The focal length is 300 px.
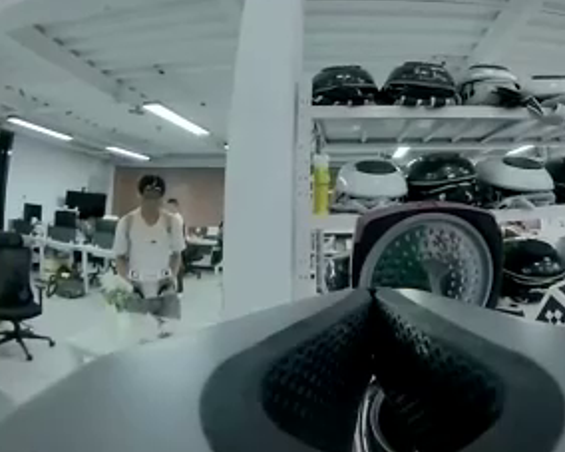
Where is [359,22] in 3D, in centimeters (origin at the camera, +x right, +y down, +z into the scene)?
(53.1, -156.0, 192.0)

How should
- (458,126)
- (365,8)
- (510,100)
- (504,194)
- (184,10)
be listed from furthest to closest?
1. (184,10)
2. (365,8)
3. (458,126)
4. (504,194)
5. (510,100)

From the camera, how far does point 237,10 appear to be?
1.67 metres

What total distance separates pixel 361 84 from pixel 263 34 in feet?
1.43

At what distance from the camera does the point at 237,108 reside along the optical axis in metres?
1.06

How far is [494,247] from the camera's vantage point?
429 millimetres

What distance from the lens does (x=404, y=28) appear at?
190.8cm

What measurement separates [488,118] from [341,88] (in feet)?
2.08

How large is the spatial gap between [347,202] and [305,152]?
0.828 feet

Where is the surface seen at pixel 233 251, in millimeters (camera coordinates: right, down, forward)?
(-170, 91, 1102)

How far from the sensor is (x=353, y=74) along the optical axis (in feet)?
3.53

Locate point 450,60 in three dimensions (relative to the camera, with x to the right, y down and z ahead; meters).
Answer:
(1.585, -1.568, 2.281)

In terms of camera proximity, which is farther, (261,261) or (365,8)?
(365,8)

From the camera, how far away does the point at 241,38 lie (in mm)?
1049

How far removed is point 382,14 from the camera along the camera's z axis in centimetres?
176.2

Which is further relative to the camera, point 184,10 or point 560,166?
point 184,10

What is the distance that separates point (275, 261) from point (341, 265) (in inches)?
16.79

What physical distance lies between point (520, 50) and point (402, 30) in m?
1.25

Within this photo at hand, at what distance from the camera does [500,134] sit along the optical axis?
1.31m

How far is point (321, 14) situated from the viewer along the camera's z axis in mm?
1874

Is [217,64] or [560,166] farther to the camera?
[217,64]

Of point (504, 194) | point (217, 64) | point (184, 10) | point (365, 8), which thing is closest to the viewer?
point (504, 194)

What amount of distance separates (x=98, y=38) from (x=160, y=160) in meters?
3.33
